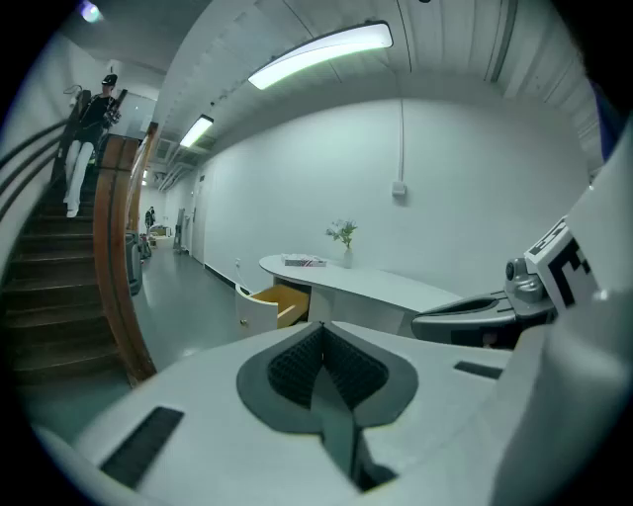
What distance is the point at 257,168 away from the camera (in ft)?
5.096

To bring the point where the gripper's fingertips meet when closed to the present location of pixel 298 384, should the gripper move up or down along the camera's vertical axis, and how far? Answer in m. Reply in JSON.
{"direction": "down", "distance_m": 0.029}

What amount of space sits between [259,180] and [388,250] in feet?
4.993

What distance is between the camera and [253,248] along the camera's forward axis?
63.47 inches

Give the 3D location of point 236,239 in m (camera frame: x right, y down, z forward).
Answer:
(-1.068, -0.159, 1.768)

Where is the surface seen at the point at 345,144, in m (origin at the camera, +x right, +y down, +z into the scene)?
(0.212, -0.891, 1.070)

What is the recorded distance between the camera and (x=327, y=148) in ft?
3.744

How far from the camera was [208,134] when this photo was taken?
1.968m

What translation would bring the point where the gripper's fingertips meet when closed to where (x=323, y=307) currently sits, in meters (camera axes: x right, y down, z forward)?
(0.013, 0.251, 0.669)

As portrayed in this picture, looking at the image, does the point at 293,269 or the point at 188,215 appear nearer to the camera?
the point at 293,269

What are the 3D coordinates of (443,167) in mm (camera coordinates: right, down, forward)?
(844, -579, 762)

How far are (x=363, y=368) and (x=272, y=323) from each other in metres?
0.539

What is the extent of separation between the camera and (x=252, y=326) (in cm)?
52.1

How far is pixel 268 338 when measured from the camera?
7.9 centimetres

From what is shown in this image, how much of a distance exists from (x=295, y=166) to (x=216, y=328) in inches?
65.25

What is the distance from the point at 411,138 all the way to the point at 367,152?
35.7 cm

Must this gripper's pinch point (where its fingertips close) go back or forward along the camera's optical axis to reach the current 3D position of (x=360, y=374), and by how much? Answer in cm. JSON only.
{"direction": "back", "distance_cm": 4.3}

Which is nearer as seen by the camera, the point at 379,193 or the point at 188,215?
the point at 379,193

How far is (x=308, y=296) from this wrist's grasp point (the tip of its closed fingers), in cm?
67.0

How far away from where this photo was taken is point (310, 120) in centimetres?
121.1

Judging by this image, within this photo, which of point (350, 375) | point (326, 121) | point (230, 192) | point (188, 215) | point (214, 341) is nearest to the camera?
point (350, 375)

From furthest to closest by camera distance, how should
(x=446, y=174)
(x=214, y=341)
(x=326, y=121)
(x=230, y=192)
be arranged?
(x=230, y=192)
(x=326, y=121)
(x=214, y=341)
(x=446, y=174)

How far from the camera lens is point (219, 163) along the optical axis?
6.681 feet

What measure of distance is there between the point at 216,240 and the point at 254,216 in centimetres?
103.1

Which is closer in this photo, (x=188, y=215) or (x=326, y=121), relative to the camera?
(x=326, y=121)

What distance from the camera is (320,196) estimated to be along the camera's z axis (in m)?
1.194

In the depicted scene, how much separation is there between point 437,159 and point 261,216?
65.21 inches
